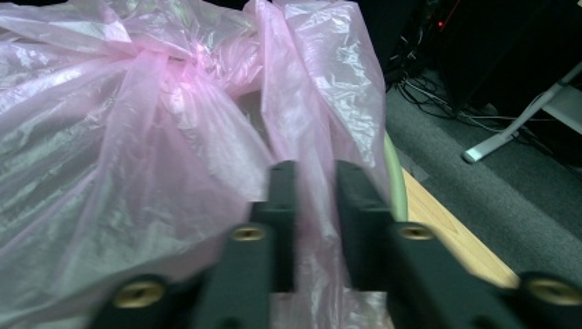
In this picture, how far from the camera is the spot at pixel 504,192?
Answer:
Roughly 137.3 centimetres.
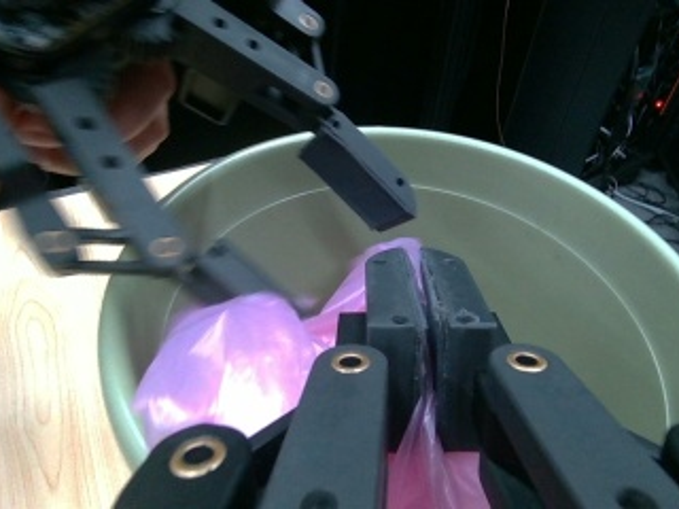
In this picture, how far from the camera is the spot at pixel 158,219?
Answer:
Roughly 11.4 centimetres.
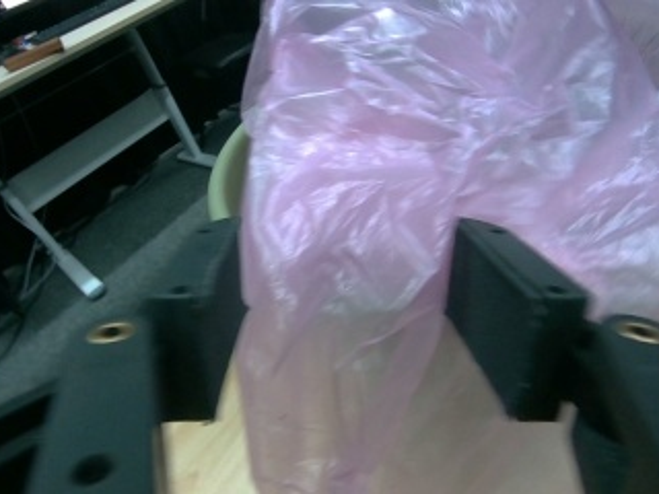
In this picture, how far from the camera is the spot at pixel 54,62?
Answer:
Roughly 120.2 centimetres.
